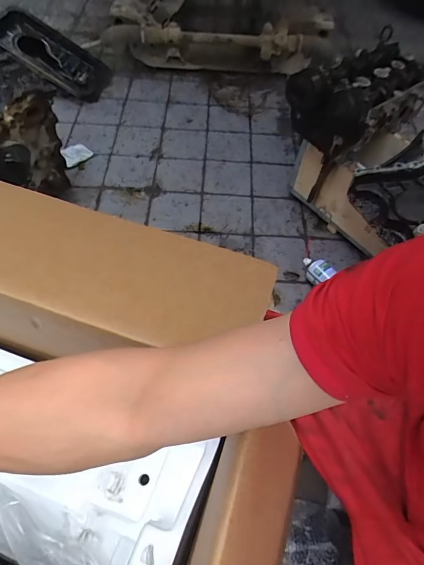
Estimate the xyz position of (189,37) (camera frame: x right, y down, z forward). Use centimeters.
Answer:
(-8.2, -90.7, 138.1)

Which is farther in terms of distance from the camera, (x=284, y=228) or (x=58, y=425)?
(x=284, y=228)

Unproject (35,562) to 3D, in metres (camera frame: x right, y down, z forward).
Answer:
(-0.246, 0.392, 0.526)

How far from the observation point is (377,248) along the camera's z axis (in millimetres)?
966

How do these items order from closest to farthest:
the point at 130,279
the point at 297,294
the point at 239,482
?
the point at 239,482, the point at 130,279, the point at 297,294

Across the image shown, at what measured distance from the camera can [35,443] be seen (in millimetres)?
298

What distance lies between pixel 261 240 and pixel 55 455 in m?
0.847

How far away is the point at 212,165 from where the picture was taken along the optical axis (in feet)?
4.008

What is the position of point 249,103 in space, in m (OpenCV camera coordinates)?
(0.144, -0.686, 1.421)

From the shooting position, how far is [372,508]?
462 mm

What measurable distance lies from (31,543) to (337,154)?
94.0cm

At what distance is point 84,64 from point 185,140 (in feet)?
1.849

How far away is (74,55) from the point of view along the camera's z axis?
144.4 cm

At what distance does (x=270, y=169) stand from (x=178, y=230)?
388 mm

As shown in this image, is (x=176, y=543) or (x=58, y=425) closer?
(x=58, y=425)

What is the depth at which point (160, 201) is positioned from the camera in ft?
3.735

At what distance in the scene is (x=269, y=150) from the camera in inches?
49.69

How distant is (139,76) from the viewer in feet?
5.021

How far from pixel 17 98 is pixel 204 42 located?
0.839 metres

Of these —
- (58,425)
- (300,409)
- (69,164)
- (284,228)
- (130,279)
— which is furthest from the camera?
(69,164)

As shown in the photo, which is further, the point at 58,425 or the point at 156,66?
the point at 156,66

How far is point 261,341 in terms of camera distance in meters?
0.266

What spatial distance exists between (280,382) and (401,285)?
9.7cm
